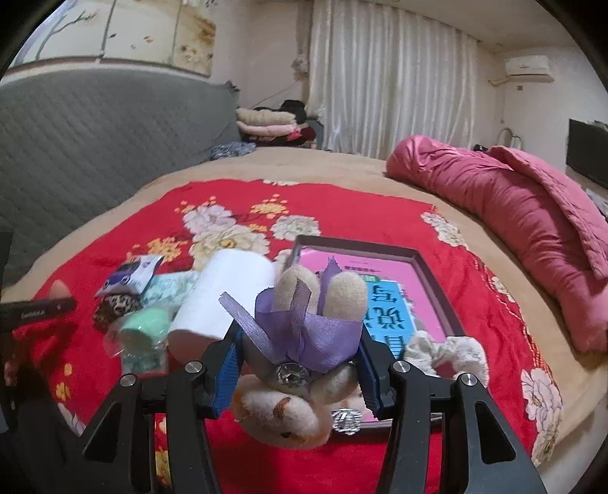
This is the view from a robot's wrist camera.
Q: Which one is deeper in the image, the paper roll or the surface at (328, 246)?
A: surface at (328, 246)
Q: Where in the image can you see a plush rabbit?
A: (300, 350)
